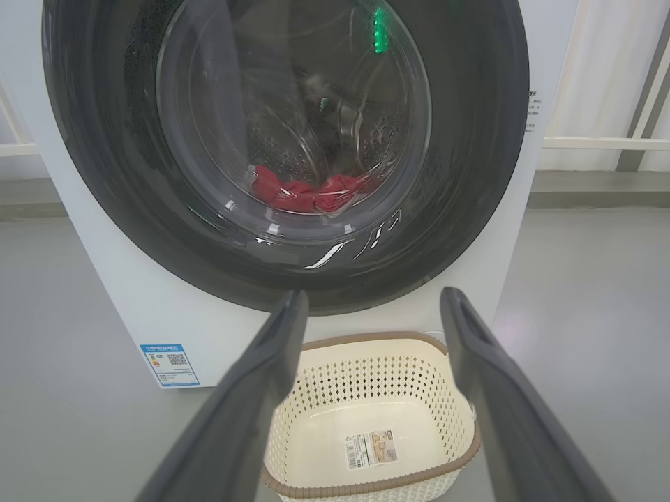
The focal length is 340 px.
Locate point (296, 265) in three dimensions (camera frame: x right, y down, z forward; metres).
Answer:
(-0.049, 0.019, 0.450)

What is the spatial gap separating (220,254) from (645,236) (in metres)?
1.292

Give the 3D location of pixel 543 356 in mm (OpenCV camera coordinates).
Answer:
(425, 218, 650)

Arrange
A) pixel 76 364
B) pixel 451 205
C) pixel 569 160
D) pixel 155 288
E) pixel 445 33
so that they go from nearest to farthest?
1. pixel 445 33
2. pixel 451 205
3. pixel 155 288
4. pixel 76 364
5. pixel 569 160

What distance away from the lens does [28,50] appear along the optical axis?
0.344 metres

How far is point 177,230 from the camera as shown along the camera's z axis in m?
0.426

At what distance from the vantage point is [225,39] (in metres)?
0.381

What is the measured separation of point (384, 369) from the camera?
574 mm

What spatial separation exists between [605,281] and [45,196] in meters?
1.676

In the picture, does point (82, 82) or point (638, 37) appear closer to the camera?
point (82, 82)

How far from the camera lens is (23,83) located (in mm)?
363

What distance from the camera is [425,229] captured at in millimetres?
399

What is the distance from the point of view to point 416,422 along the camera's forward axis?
21.75 inches

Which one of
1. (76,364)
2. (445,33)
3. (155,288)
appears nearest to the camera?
(445,33)

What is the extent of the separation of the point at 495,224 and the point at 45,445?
796 mm

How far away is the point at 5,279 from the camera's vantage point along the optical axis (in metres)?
0.963

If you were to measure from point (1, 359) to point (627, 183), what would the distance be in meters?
2.006

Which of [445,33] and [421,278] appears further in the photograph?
[421,278]

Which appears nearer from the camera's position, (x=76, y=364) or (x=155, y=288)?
(x=155, y=288)

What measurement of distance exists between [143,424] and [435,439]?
19.29 inches

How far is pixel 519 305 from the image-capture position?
0.784 metres

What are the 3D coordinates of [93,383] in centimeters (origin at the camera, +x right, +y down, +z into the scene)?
(-45.7, 25.2, 68.8)

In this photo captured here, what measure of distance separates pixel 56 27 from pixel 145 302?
1.140 feet
